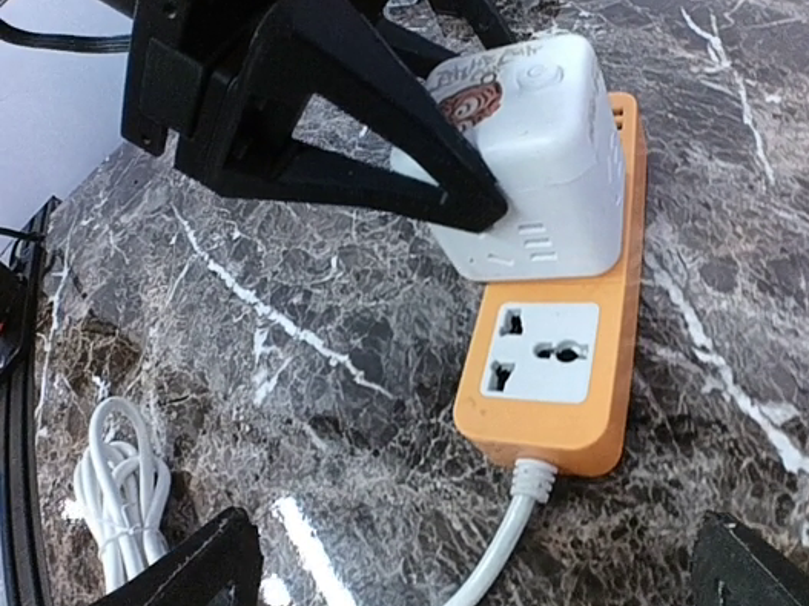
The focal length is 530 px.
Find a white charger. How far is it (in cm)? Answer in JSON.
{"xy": [527, 102], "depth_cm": 13.2}
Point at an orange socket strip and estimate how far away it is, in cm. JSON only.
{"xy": [571, 436], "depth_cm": 13.9}
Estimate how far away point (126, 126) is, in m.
0.109
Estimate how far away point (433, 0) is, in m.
0.390
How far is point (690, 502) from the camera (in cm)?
14.7
